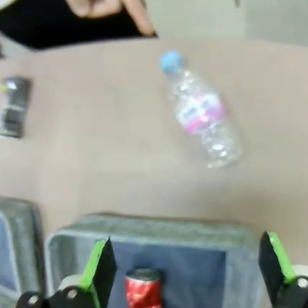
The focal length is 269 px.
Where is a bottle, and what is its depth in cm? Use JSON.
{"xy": [201, 117], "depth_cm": 32.9}
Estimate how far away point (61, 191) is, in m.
0.417
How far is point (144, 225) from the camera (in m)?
0.358
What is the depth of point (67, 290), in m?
0.099
